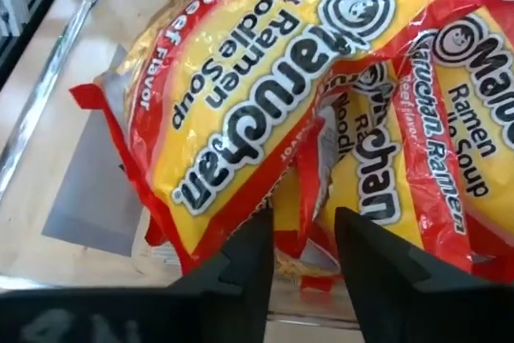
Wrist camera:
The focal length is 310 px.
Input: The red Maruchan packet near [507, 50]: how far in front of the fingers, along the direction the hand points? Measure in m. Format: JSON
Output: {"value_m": 0.043}
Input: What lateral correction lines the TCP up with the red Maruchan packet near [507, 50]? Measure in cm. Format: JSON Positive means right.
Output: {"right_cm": 8.7}
